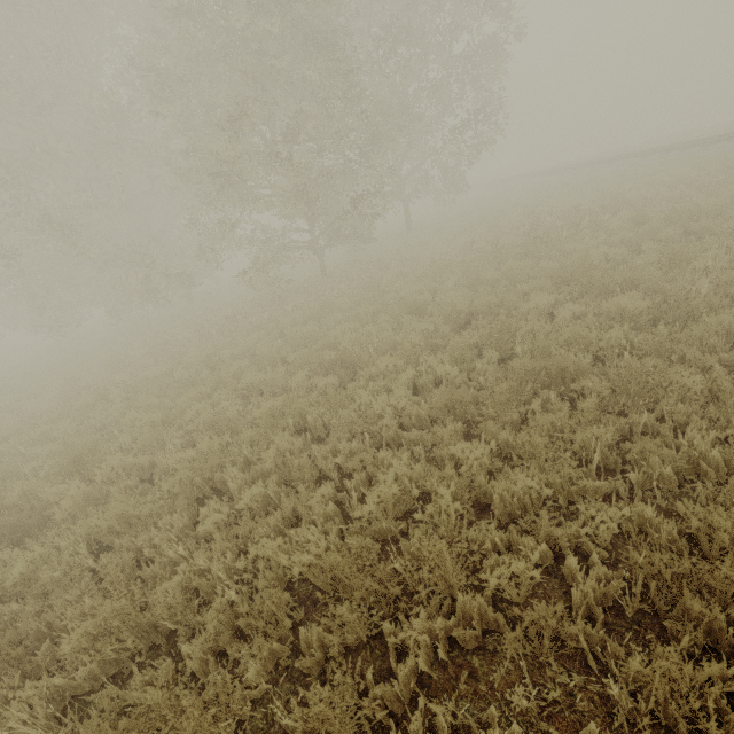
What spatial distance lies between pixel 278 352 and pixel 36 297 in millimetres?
16220

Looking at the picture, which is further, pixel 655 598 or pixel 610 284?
pixel 610 284

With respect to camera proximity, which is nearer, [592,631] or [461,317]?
[592,631]

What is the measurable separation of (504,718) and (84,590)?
15.9ft

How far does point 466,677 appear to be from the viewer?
2838mm

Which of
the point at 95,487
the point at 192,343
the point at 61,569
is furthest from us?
the point at 192,343

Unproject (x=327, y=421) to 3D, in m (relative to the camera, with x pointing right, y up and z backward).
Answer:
(-0.68, -0.94, -6.35)

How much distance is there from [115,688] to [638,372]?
6.63 metres

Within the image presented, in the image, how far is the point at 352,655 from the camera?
320 cm

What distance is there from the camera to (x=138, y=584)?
4.01 meters

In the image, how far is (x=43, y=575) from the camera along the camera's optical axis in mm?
4391

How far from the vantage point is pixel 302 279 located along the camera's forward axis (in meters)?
20.1

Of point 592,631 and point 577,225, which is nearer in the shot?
point 592,631

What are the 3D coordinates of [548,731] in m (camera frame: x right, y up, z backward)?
(1.22, -2.43, -2.45)

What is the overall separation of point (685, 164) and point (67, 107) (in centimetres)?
2757

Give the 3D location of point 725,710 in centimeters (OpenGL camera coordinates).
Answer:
(215, -206, -221)

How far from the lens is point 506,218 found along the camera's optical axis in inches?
680

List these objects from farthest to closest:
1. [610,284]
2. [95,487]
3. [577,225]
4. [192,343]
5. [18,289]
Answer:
[18,289], [192,343], [577,225], [610,284], [95,487]

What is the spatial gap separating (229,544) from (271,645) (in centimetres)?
131

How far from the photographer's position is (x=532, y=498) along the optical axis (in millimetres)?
3828

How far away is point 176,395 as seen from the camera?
9.60 meters

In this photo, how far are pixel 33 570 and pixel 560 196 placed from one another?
2275 cm

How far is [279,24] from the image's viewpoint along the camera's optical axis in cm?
1094
